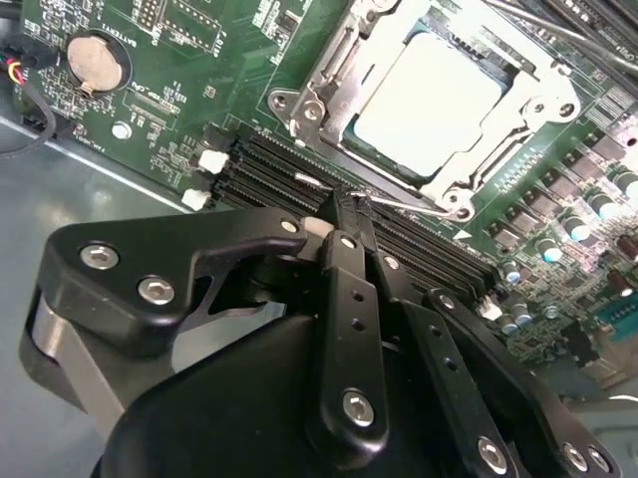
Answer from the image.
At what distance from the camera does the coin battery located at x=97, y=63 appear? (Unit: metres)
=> 0.145
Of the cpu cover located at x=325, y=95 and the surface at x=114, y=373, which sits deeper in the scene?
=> cpu cover located at x=325, y=95
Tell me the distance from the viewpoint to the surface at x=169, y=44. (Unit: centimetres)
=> 14.5
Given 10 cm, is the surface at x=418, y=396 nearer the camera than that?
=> yes
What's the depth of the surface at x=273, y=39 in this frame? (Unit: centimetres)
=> 14.1
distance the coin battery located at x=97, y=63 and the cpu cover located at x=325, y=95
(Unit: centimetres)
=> 8.5
